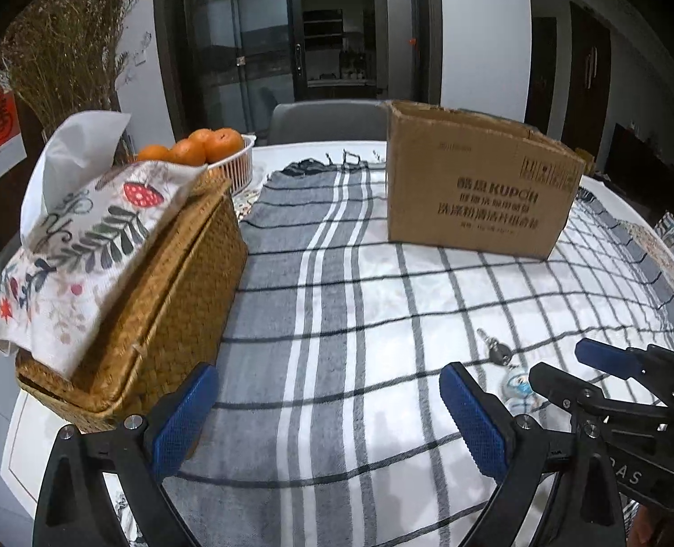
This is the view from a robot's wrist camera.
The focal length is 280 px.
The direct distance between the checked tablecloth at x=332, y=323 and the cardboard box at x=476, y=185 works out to 20.4 cm.
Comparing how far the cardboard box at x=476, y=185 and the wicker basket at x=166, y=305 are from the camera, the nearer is the wicker basket.
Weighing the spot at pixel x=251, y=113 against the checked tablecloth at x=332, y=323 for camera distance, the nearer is the checked tablecloth at x=332, y=323.
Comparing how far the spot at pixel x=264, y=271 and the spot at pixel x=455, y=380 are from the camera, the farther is the spot at pixel x=264, y=271.
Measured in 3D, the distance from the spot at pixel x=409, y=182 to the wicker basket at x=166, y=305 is 24.4 cm.
